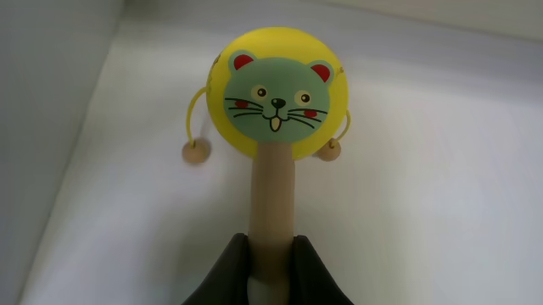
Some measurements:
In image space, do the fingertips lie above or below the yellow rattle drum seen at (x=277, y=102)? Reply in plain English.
In the image, the fingertips are below the yellow rattle drum seen at (x=277, y=102).
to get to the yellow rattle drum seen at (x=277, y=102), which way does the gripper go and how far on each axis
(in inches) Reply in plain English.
0.1 inches right, 1.7 inches up and 1.0 inches forward in the hand's frame.
